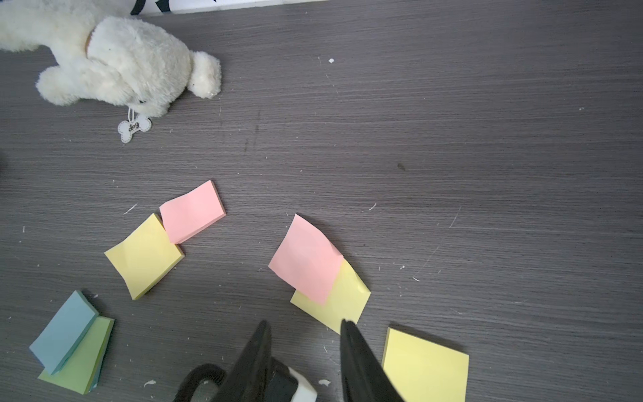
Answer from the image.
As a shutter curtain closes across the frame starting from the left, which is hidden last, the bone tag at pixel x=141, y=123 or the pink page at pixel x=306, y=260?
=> The pink page.
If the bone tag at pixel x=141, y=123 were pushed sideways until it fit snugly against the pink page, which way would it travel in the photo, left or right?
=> Right.
